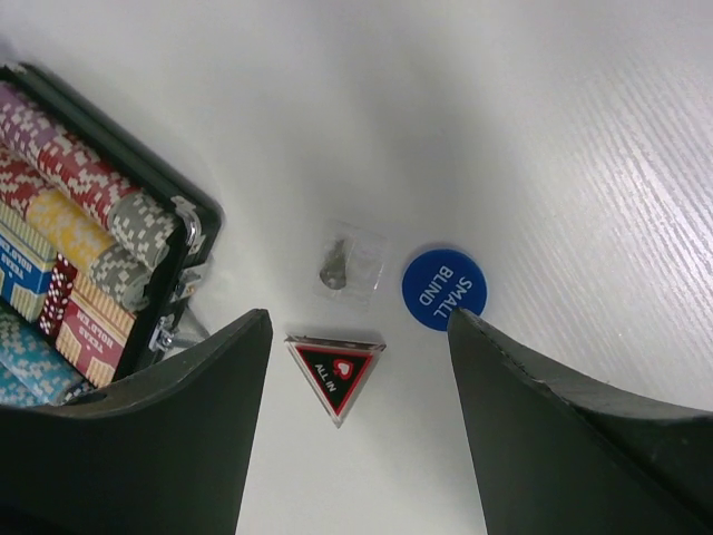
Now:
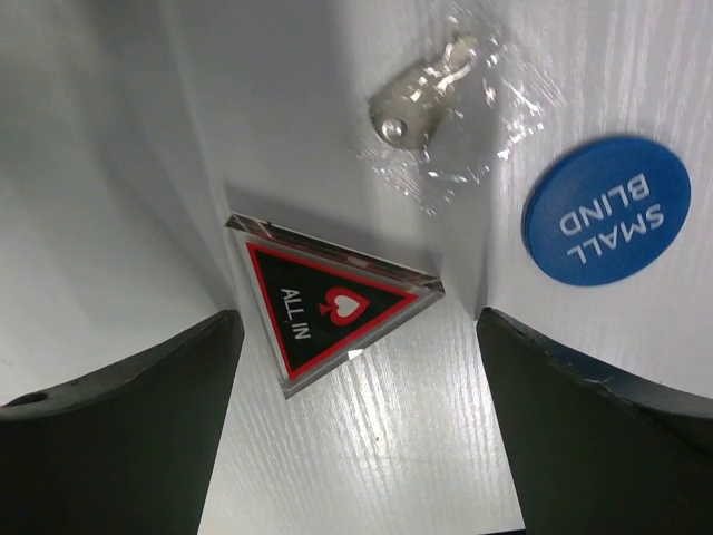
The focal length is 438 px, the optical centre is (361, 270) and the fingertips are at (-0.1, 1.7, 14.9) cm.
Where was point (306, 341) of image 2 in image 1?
[335, 391]
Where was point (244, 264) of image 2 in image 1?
[297, 358]
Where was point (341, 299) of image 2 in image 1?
[340, 365]
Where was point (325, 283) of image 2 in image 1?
[331, 358]
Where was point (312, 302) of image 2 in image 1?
[330, 369]
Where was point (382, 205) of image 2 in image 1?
[342, 315]
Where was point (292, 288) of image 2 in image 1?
[319, 363]
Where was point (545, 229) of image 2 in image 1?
[415, 305]
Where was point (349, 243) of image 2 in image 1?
[338, 337]
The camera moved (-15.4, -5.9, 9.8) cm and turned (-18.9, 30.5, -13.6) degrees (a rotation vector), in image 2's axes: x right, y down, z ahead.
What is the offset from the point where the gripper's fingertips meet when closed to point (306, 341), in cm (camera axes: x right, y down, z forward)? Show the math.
Match in image 1: (335, 391)
Lens distortion: small
Without the rotation = (335, 391) rotated by (18.9, -30.5, 13.6) degrees = (56, 208)
Parallax in x = 56 - 306 = -250 px
Pixels from centre = 56 - 361 = -305 px
Depth = (focal length * move right - pixels from centre * move ahead) / parallax = (438 * (-15.4) - (-305) * 9.8) / (-250) = (-6745.2 - (-2989)) / (-250) = -3756.2 / (-250) = 15.0 cm
Right of the camera = (x - centre x) * depth / focal length = (306 - 361) * 15.0 / 438 = -1.9 cm
Down from the camera = (y - centre y) * depth / focal length = (341 - 270) * 15.0 / 438 = 2.4 cm
From the fingertips = (right, down, depth) - fingertips = (-1.9, 2.4, 15.0) - (-0.1, 1.7, 14.9) = (-1.8, 0.7, 0.1) cm
Between the fingers? yes
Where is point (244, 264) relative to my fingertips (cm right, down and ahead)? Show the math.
Match in image 1: (297, 358)
Lens distortion: small
Without the rotation = (297, 358) rotated by (18.9, -30.5, 13.6) degrees = (3, 157)
Parallax in x = 3 - 244 = -241 px
Pixels from centre = 3 - 361 = -358 px
Depth = (focal length * move right - pixels from centre * move ahead) / parallax = (438 * (-15.4) - (-358) * 9.8) / (-241) = (-6745.2 - (-3508.4)) / (-241) = -3236.8 / (-241) = 13.4 cm
Right of the camera = (x - centre x) * depth / focal length = (244 - 361) * 13.4 / 438 = -3.6 cm
Down from the camera = (y - centre y) * depth / focal length = (264 - 270) * 13.4 / 438 = -0.2 cm
From the fingertips = (right, down, depth) - fingertips = (-3.6, -0.2, 13.4) - (-0.1, 1.7, 14.9) = (-3.5, -1.9, -1.5) cm
Between the fingers? no
